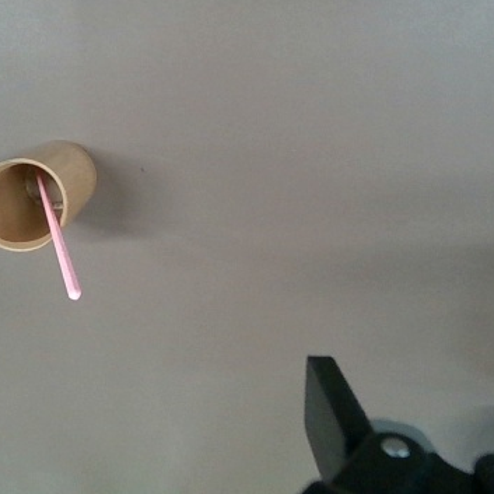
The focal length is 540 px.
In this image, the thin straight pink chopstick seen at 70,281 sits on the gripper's left.
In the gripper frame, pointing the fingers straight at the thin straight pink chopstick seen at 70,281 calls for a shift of 7.6 centimetres left and 5.3 centimetres down.
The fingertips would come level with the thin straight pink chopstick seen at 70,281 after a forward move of 24.5 centimetres.
